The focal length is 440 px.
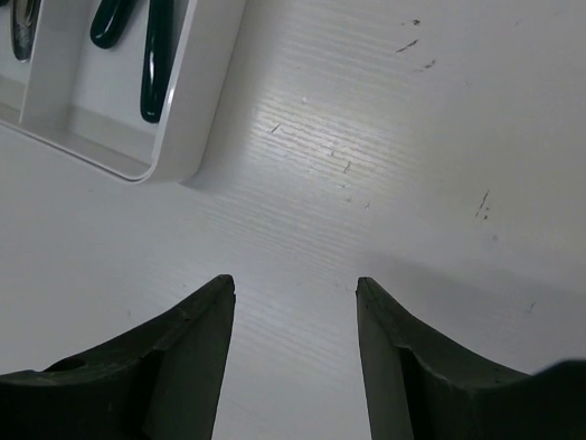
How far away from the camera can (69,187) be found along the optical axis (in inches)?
12.10

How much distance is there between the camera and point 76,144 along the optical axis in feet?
0.889

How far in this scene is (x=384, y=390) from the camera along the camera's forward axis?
9.1 centimetres

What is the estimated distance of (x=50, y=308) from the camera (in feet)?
1.069

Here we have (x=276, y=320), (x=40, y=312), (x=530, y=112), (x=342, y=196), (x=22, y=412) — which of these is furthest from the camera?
(x=40, y=312)

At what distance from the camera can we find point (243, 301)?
0.868 feet

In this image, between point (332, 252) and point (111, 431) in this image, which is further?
point (332, 252)

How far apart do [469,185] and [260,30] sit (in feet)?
0.459

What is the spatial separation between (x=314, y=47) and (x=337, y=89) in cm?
2.5

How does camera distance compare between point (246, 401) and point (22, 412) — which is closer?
point (22, 412)

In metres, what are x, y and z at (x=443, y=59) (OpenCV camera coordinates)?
(0.073, -0.077, 0.210)

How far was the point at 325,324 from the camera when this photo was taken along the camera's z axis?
0.806 feet

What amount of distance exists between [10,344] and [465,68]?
0.374m

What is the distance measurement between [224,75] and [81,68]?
104 mm

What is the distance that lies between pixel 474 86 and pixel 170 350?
7.33 inches

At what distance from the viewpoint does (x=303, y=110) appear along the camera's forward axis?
239 mm

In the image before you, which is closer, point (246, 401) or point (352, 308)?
point (352, 308)

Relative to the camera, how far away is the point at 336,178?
23.6cm

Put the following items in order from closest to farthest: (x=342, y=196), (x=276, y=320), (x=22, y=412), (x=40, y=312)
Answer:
(x=22, y=412)
(x=342, y=196)
(x=276, y=320)
(x=40, y=312)

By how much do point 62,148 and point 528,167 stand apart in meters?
0.249

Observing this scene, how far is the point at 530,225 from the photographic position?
0.664 ft

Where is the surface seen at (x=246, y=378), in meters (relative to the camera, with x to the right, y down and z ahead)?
(-0.028, 0.098, 0.269)

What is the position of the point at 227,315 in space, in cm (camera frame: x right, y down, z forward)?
(-2.1, 3.0, 13.9)
